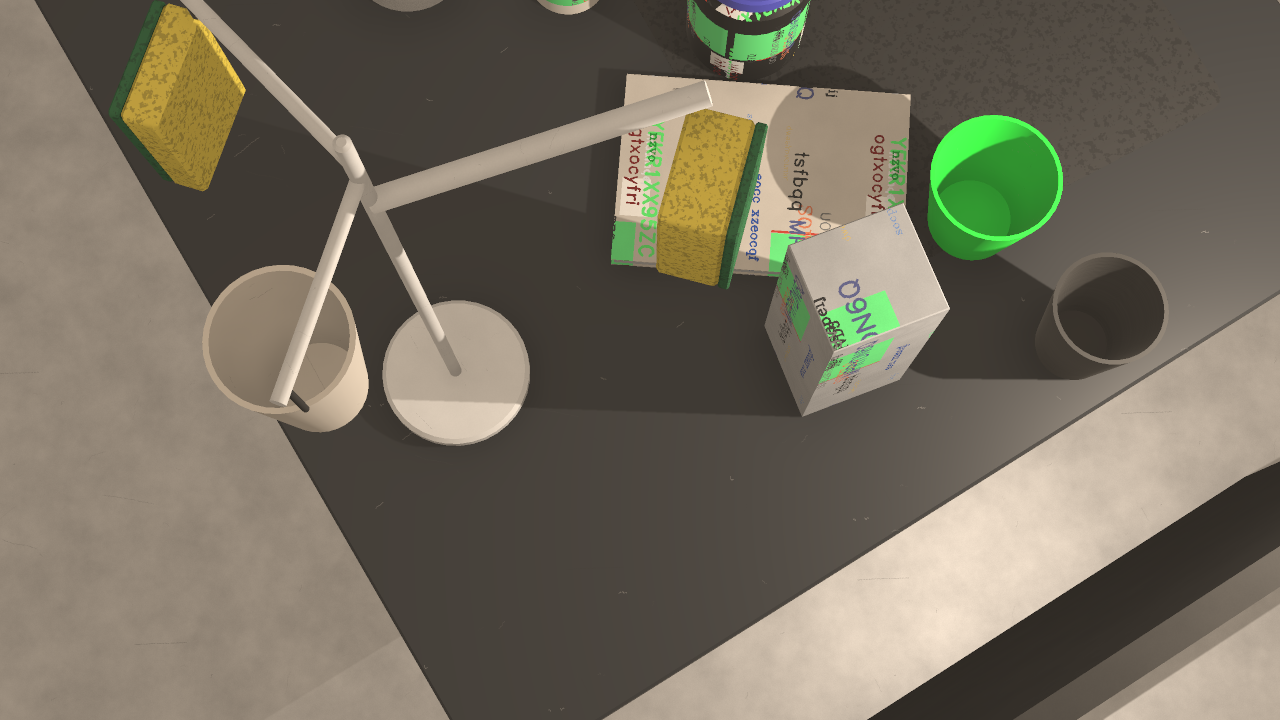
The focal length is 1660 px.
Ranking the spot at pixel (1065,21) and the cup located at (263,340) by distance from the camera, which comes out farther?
the spot at pixel (1065,21)

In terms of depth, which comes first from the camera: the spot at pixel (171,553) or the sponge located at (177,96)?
the sponge located at (177,96)

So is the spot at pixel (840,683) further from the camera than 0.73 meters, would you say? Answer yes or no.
yes

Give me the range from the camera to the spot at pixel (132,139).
0.83 meters

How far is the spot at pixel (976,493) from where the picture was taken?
1.81 meters

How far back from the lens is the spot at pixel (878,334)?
0.99 meters

